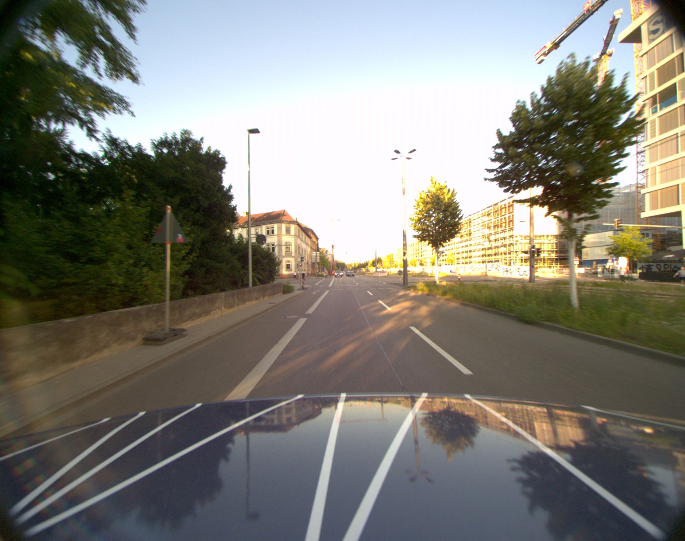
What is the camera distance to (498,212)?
76.5 m

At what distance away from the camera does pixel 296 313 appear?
9838 millimetres

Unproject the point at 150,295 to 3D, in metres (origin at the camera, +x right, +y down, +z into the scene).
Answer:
(-4.76, 0.54, 5.92)

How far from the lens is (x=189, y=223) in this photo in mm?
8901

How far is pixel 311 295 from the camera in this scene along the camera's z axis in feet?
55.9

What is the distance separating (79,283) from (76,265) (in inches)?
48.5

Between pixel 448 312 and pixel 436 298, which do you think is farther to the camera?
pixel 436 298

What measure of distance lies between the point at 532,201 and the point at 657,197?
140 feet

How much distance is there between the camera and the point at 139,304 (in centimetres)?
596

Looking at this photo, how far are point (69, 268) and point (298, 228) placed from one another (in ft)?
159

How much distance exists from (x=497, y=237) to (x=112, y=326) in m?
80.1

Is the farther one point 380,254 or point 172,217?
point 380,254

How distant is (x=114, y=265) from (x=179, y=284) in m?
2.38

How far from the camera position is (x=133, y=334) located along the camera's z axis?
486 cm

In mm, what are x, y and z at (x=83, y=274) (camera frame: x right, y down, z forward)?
(-5641, 37, 5209)

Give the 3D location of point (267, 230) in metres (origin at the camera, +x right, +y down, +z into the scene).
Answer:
(-16.61, -9.30, 52.54)

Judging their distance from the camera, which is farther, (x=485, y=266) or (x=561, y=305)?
(x=485, y=266)

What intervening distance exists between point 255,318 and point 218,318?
122 cm

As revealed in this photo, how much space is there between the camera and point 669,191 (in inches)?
1169

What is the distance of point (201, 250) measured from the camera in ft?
31.3

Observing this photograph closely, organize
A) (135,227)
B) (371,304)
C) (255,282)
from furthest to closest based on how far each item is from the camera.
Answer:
(255,282)
(371,304)
(135,227)

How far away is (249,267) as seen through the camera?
41.3ft

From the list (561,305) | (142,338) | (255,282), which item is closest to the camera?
(142,338)
